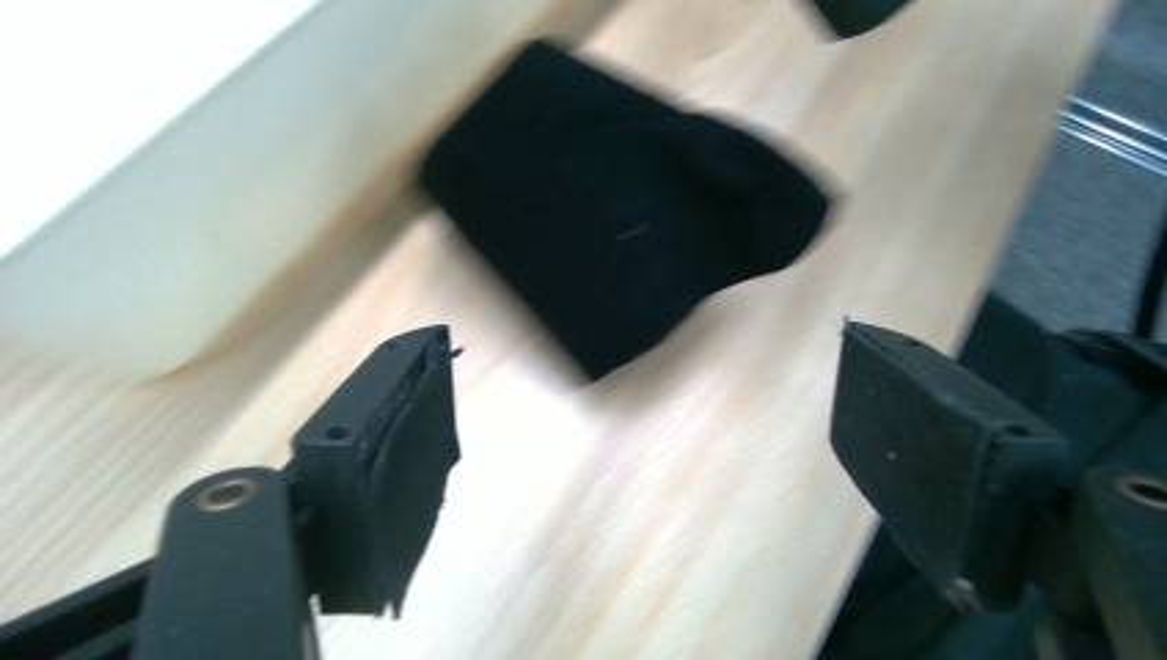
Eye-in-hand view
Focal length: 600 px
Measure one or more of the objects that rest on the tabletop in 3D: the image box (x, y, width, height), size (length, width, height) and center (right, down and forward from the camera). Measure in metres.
- black cloth: [421, 41, 407, 336]; [0.099, 0.068, 0.054]; [0.006, -0.034, 0.184] m

